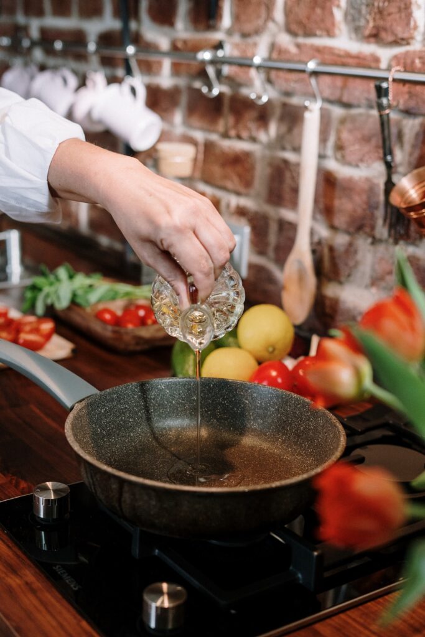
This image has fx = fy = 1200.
<question>how far away is the hanging white mug at <128, 114> from the camera in this shot
[A] 1.80 m [B] 3.79 m</question>
<answer>A</answer>
<question>how far away is the hanging kitchen utensil at <307, 190> from the camera in this shot
[A] 1.55 m [B] 2.52 m [C] 6.69 m [D] 4.11 m</question>
<answer>A</answer>
<question>how far away is the red tomato at <272, 375> from the camera in this shot
[A] 1.38 m [B] 3.01 m</question>
<answer>A</answer>
<question>how far away is the lemon at <266, 333> from the camera in this shot
[A] 0.80 m [B] 1.49 m [C] 2.76 m [D] 5.12 m</question>
<answer>B</answer>
<question>how far away is the spot at pixel <195, 384> from the camera in this shot
[A] 0.74 m [B] 1.21 m [C] 0.45 m</question>
<answer>B</answer>
<question>how far away is the spot at pixel <41, 506> from the camera in this shot
[A] 1.16 m [B] 0.57 m</question>
<answer>A</answer>
<question>What's the range from the camera to the spot at pixel <330, 54>?
[A] 1.57 m [B] 3.28 m [C] 14.33 m [D] 6.85 m</question>
<answer>A</answer>
<question>What's the distance from my viewpoint to the spot at pixel <203, 122>?
[A] 1.85 m [B] 0.91 m</question>
<answer>A</answer>
